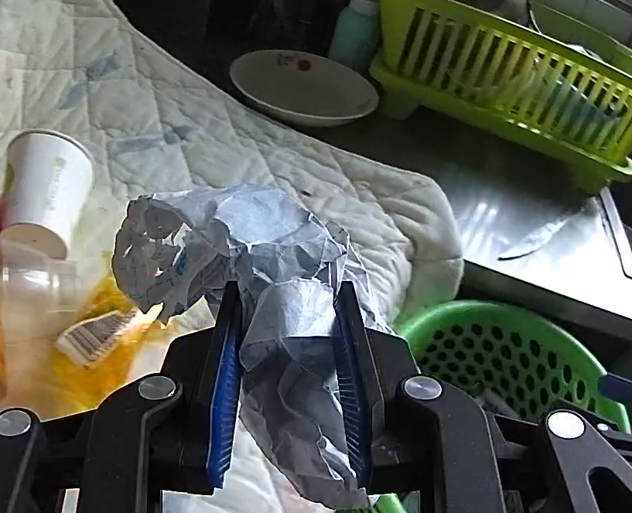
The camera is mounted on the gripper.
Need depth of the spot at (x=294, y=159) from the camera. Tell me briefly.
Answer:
In camera coordinates, the spot at (x=294, y=159) has a depth of 46.2 centimetres.
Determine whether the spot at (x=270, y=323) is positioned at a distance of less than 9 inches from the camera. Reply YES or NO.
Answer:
YES
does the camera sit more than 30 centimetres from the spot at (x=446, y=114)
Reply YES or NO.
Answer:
YES
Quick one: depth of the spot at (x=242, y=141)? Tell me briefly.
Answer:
The spot at (x=242, y=141) has a depth from the camera of 46.4 centimetres.
